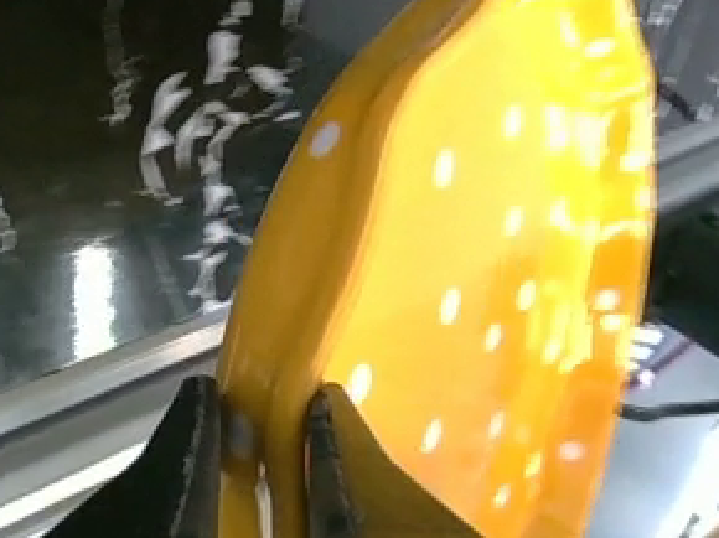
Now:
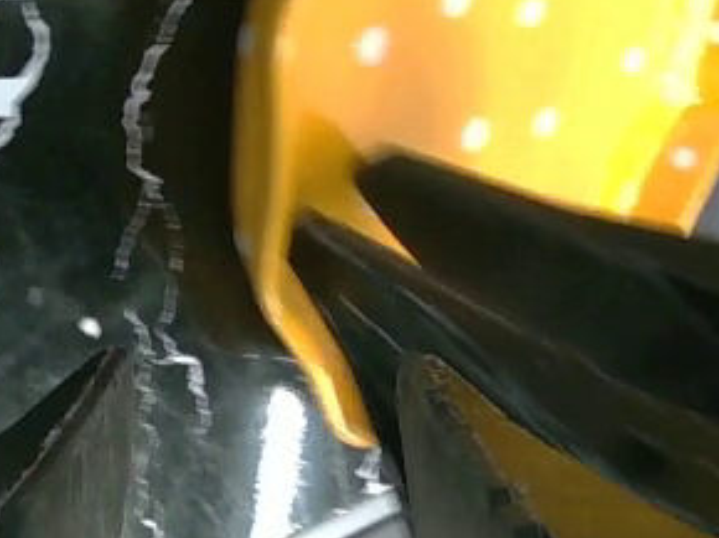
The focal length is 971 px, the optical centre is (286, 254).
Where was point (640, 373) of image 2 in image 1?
hidden
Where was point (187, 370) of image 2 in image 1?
out of view
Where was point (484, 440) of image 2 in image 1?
on the gripper
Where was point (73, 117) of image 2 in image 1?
out of view
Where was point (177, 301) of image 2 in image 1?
out of view
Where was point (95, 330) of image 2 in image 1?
out of view
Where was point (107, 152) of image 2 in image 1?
out of view
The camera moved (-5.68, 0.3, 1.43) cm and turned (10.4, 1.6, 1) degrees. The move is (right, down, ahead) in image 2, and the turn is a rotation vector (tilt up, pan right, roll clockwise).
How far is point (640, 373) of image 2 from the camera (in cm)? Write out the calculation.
In image 1: hidden, so can't triangulate
Depth ≈ 18.7 cm
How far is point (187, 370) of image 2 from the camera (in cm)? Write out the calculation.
In image 1: out of view, so can't triangulate
Depth ≈ 21.0 cm
